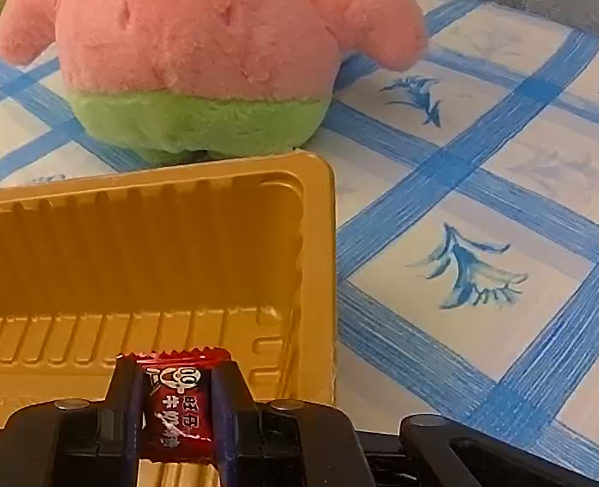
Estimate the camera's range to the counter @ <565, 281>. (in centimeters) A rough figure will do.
29 cm.
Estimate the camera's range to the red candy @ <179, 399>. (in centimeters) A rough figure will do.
13 cm.
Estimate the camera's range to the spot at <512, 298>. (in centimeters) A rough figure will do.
29 cm.
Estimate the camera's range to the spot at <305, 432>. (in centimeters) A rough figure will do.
9 cm.
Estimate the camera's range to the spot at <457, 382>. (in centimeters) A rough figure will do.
26 cm.
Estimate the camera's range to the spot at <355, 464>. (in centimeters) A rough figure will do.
8 cm.
